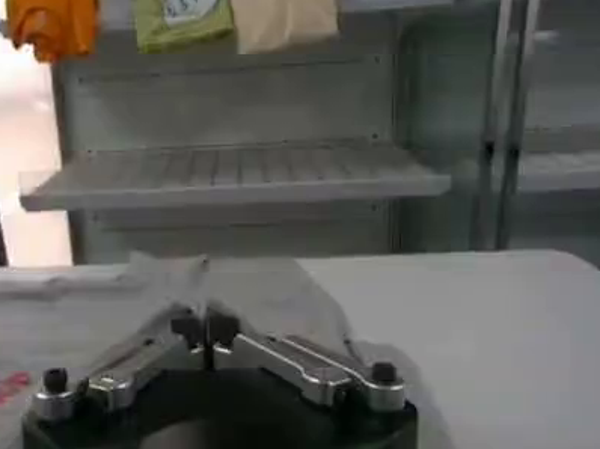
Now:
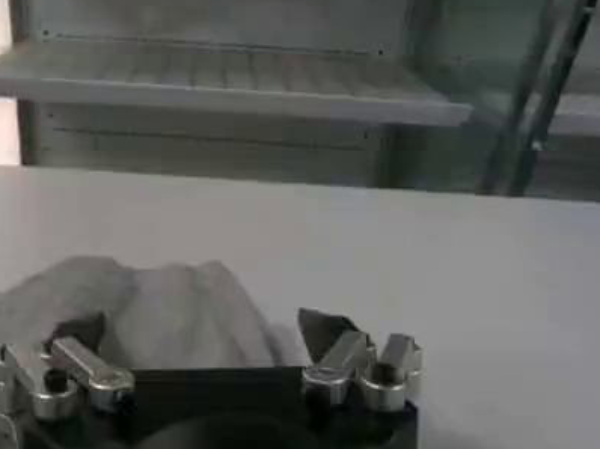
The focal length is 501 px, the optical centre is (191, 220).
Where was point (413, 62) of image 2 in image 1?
[404, 139]
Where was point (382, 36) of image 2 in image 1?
[374, 121]
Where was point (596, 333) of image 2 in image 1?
[462, 335]
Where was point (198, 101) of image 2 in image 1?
[218, 197]
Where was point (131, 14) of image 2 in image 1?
[158, 129]
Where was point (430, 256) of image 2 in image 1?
[365, 298]
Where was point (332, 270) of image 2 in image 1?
[296, 312]
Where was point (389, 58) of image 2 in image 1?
[384, 138]
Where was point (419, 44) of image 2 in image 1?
[407, 124]
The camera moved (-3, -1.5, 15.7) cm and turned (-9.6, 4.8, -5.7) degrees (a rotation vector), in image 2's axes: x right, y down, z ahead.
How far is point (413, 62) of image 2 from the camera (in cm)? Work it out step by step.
Match in image 1: (404, 139)
Lens distortion: small
Without the rotation = (404, 139) rotated by (9.6, -4.8, 5.7) degrees = (374, 74)
Shift in x = 374 − 413 = -39 px
Pixels from centre = 374 − 191 = 183 px
Depth = (focal length × move right − pixels from centre × move ahead) / shift = (501 × (-3) − 183 × 15.7) / (-39) = (-1503 − 2873.1) / (-39) = -4376.1 / (-39) = 112.2 cm
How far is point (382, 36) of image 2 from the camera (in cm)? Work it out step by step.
Match in image 1: (374, 121)
Lens distortion: small
Without the rotation = (374, 121) rotated by (9.6, -4.8, 5.7) degrees = (348, 52)
Shift in x = 348 − 382 = -34 px
Pixels from centre = 348 − 191 = 157 px
Depth = (focal length × move right − pixels from centre × move ahead) / shift = (501 × (-3) − 157 × 15.7) / (-34) = (-1503 − 2464.9) / (-34) = -3967.9 / (-34) = 116.7 cm
